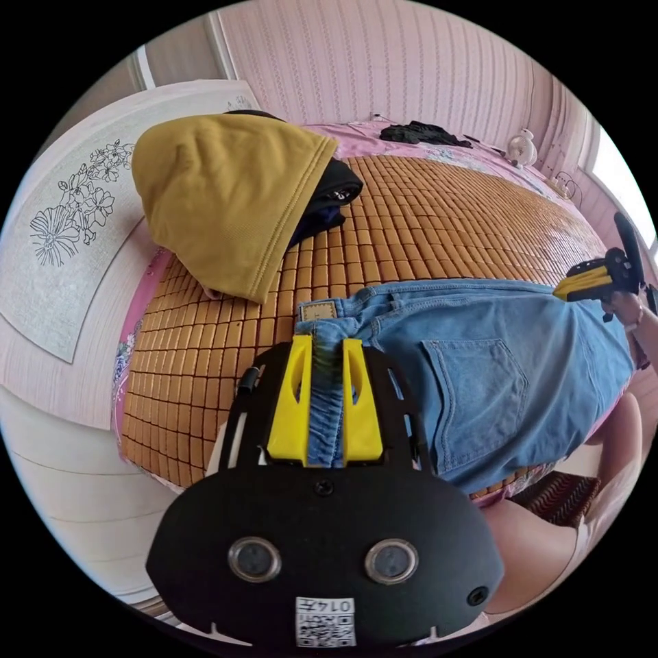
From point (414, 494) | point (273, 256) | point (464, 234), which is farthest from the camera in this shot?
point (464, 234)

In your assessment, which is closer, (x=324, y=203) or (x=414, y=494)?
(x=414, y=494)

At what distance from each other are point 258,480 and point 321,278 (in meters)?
0.290

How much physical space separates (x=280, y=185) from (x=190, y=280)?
287 mm

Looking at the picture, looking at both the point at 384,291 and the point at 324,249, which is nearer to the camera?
the point at 384,291

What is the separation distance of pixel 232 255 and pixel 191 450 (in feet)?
0.947

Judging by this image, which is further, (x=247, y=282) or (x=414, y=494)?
(x=247, y=282)

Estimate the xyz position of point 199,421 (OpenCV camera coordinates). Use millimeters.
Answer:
(-192, 125, 227)

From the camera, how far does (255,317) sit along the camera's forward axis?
286 millimetres

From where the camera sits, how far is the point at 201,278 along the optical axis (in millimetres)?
255

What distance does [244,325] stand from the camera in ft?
0.925

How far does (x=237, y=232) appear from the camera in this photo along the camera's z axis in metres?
0.219

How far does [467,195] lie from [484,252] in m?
0.278

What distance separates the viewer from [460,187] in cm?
41.5

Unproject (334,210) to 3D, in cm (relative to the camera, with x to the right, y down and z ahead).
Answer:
(0.5, -23.2, 31.8)

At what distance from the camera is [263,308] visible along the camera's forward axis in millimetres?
290

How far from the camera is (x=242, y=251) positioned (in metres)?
0.232

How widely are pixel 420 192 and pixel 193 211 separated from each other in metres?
0.509

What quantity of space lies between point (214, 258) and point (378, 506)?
30.8 cm

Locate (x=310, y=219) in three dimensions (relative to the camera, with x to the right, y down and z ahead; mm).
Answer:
(-38, -202, 304)

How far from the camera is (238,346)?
0.268 meters

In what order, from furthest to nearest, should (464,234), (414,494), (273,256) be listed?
(464,234) > (273,256) > (414,494)

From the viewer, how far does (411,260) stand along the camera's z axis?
0.995 ft
